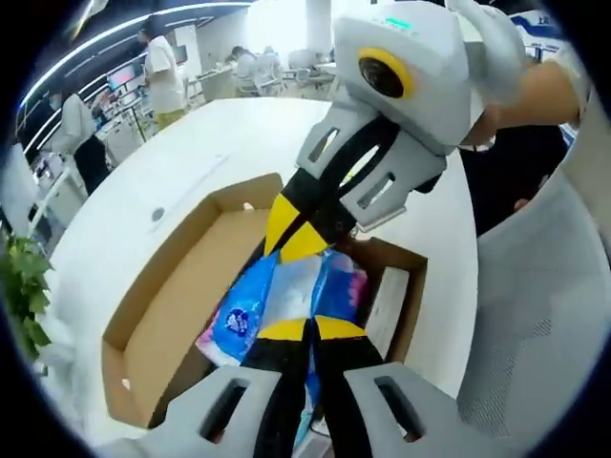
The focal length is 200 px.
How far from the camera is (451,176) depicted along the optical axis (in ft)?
1.296

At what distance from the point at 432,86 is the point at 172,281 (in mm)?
318

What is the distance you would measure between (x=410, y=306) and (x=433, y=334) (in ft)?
0.334

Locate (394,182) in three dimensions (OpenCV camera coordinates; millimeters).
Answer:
(46, -25, 105)

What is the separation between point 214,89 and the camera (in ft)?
9.249

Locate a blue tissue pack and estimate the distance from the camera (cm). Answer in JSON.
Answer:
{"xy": [241, 316], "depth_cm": 11.9}

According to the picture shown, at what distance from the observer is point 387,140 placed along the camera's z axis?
112 millimetres

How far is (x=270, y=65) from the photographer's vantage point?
236.9cm

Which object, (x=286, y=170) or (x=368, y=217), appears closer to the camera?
(x=368, y=217)

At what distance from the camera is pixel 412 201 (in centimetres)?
33.9

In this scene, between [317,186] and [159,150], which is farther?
[159,150]

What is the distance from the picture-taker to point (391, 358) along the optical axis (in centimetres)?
13.4

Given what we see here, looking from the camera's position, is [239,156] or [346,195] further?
[239,156]

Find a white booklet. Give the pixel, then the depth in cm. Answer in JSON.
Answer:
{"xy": [386, 301], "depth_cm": 16.9}

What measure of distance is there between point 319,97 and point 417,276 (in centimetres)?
351.8

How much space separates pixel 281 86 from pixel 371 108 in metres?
4.222

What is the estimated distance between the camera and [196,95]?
313.0 centimetres

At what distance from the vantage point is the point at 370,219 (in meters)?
0.112

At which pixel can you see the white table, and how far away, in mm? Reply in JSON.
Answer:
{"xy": [205, 162], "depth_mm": 440}

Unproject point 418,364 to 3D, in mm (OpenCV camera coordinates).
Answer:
(128, 167, 176)
